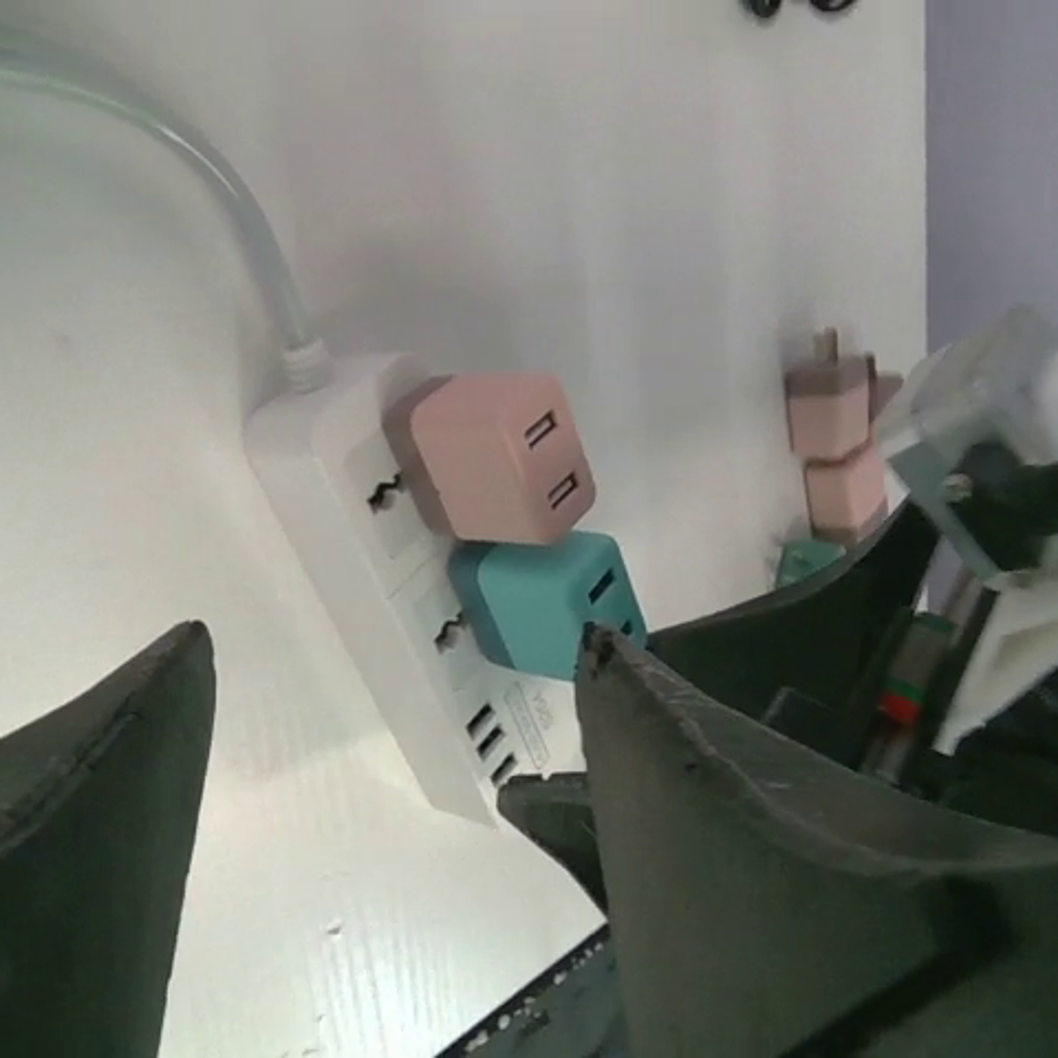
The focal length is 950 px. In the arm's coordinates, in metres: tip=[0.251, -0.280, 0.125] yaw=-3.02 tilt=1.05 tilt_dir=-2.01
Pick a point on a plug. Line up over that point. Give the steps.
Plug: at (538, 594)
Spot straight below the gripper: (76, 587)
Error right in the picture: about 0.101 m
Error up in the picture: about -0.004 m
Picture right, in the arm's axes = (cos(yaw), sin(yaw)) = (cos(-3.02), sin(-3.02)) = (-0.993, -0.121)
Picture up, in the arm's axes = (-sin(yaw), cos(yaw)) = (0.121, -0.993)
Move = error right * picture right + error up * picture up = 0.101 * (-0.993, -0.121) + (-0.004) * (0.121, -0.993) = (-0.101, -0.008) m
Target = tip + move = (0.251, -0.280) + (-0.101, -0.008) = (0.150, -0.288) m
Length of the move = sqrt((-0.101)^2 + (-0.008)^2) = 0.101 m
Lined up already (within 0.02 m)? 0.101 >= 0.02, so no
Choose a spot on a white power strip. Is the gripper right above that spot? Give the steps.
White power strip: at (479, 717)
Spot straight below the gripper: (76, 587)
Error right in the picture: about 0.114 m
Error up in the picture: about -0.047 m
Picture right, in the arm's axes = (cos(yaw), sin(yaw)) = (cos(-3.02), sin(-3.02)) = (-0.993, -0.121)
Picture up, in the arm's axes = (-sin(yaw), cos(yaw)) = (0.121, -0.993)
Move = error right * picture right + error up * picture up = 0.114 * (-0.993, -0.121) + (-0.047) * (0.121, -0.993) = (-0.119, 0.033) m
Target = tip + move = (0.251, -0.280) + (-0.119, 0.033) = (0.132, -0.247) m
Length of the move = sqrt((-0.119)^2 + 0.033^2) = 0.123 m
Lined up (within 0.02 m)? 0.123 >= 0.02, so no
